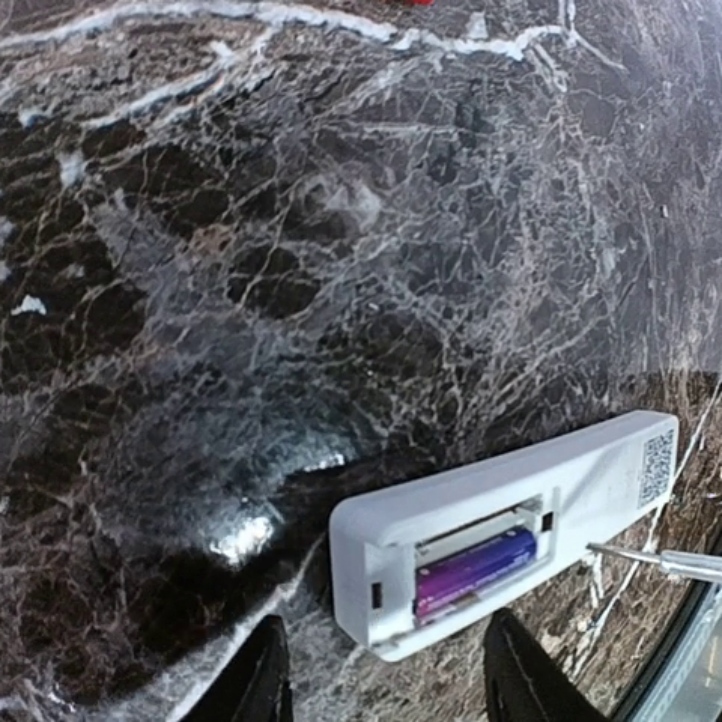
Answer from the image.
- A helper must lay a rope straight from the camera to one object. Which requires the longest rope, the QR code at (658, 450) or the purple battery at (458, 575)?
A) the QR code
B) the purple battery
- A)
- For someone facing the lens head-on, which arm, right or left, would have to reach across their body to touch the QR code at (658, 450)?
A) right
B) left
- A)
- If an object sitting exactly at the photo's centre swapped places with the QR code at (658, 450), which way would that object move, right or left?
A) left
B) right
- B)
